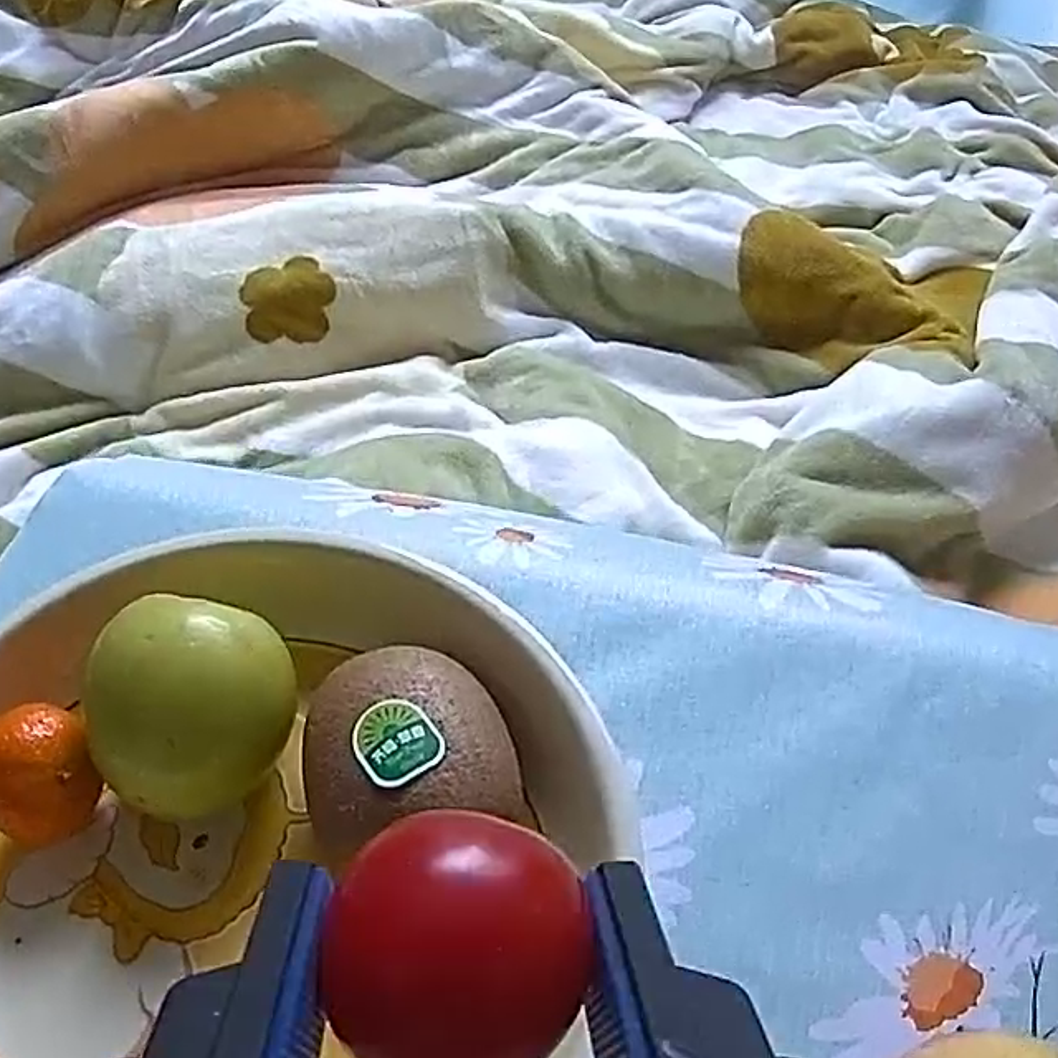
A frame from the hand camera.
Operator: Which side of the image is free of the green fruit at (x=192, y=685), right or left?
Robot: right
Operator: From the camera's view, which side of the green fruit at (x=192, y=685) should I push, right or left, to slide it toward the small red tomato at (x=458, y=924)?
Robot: left
